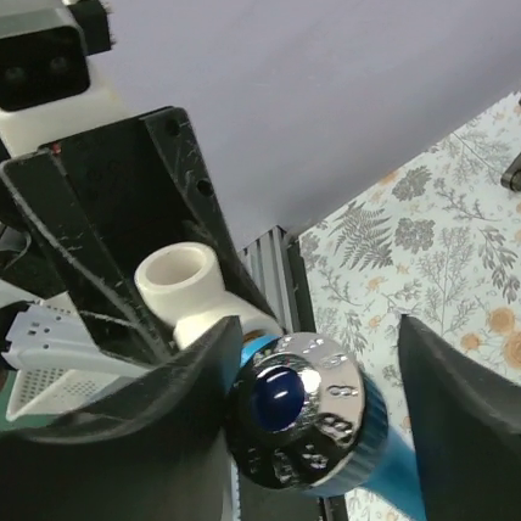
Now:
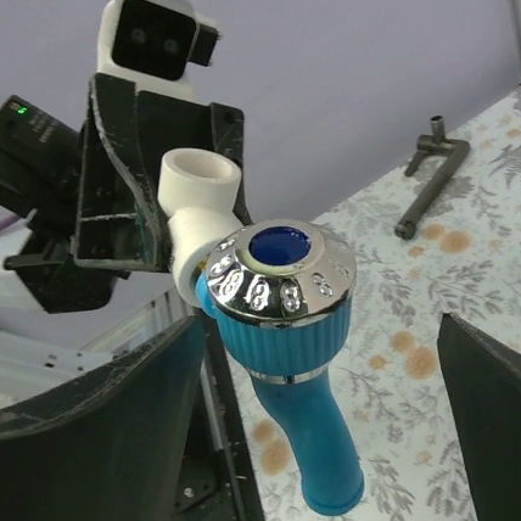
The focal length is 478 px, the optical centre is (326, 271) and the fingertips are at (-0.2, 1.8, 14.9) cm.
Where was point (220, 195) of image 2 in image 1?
[206, 288]
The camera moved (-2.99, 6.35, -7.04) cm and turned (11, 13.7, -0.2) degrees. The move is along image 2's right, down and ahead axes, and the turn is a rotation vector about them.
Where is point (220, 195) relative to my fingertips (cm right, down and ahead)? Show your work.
In image 1: (206, 288)
Lens distortion: small
With the camera's turn undone = (206, 288) rotated by (-11, -13.7, 0.2) degrees = (68, 388)
Shift in y = 388 - 195 = 193 px
Pixels from centre = 388 - 271 = 117 px
Depth = (focal length * move down - pixels from centre * move ahead) / shift = (478 * 6.35 - 117 * (-7.04)) / 193 = (3035.3 - (-823.68)) / 193 = 3858.98 / 193 = 20.0 cm
Right of the camera = (x - centre x) * depth / focal length = (220 - 326) * 20.0 / 478 = -4.4 cm
Down from the camera = (y - centre y) * depth / focal length = (195 - 271) * 20.0 / 478 = -3.2 cm
Offset = (right, down, depth) - fingertips = (-4.4, -3.2, 20.0) - (-0.2, 1.8, 14.9) = (-4.2, -5.0, 5.1) cm
Would the fingertips close on that exact spot? no
